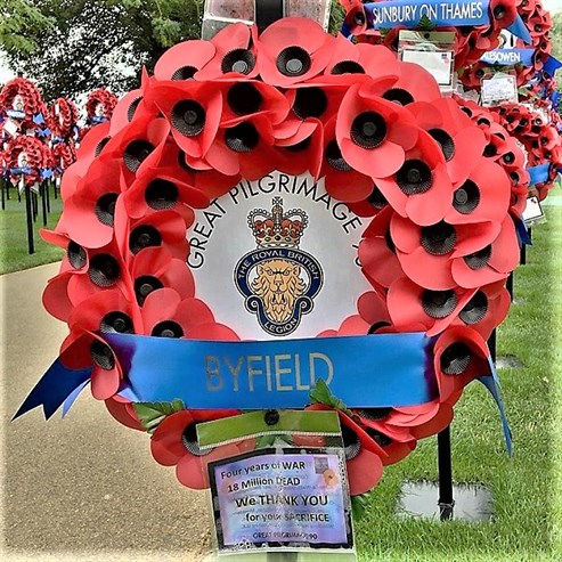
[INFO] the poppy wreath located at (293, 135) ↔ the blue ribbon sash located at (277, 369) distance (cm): 20.9
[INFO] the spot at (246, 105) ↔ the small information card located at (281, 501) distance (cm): 35.9
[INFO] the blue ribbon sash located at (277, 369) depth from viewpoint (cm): 110.0
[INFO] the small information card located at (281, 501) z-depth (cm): 112.0
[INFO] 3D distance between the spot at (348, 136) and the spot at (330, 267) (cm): 12.4
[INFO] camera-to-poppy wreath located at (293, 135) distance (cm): 109.1
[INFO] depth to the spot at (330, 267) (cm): 113.0
